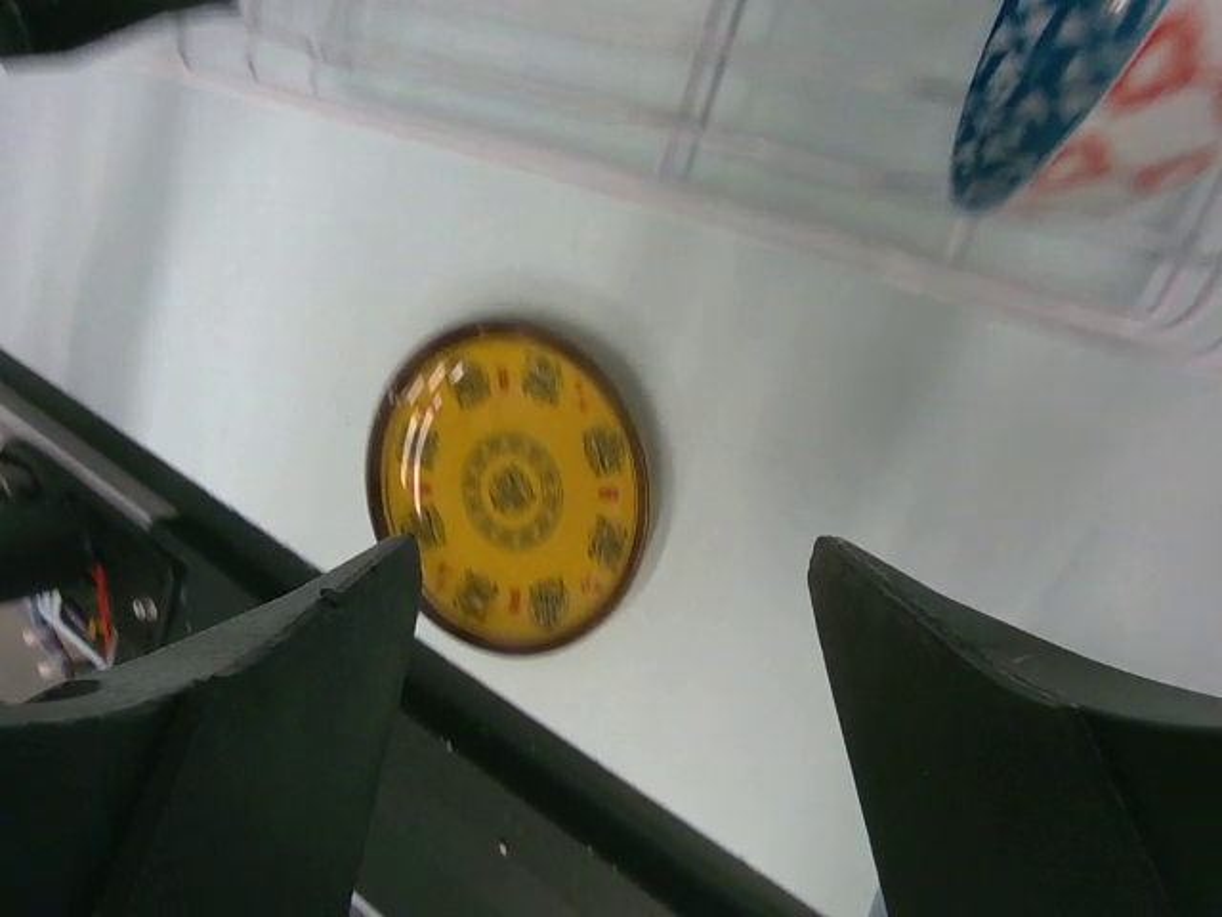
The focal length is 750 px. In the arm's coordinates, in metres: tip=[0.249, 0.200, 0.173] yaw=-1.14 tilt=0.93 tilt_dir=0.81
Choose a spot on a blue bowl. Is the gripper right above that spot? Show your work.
Blue bowl: pixel (1054, 56)
Where the gripper would land: (800, 486)
Error right in the image ≈ 0.083 m
Error up in the image ≈ 0.133 m
Image right, in the arm's axes = (cos(yaw), sin(yaw)) = (cos(-1.14), sin(-1.14)) = (0.418, -0.909)
Image up, in the arm's axes = (-sin(yaw), cos(yaw)) = (0.909, 0.418)
Move = error right · image right + error up · image up = 0.083 · (0.418, -0.909) + 0.133 · (0.909, 0.418) = (0.156, -0.020) m
New position = tip + move = (0.249, 0.200) + (0.156, -0.020) = (0.405, 0.180) m
Length of the move = √(0.156² + (-0.020)²) = 0.157 m
Lined up (within 0.02 m)? 0.157 ≥ 0.02, so no
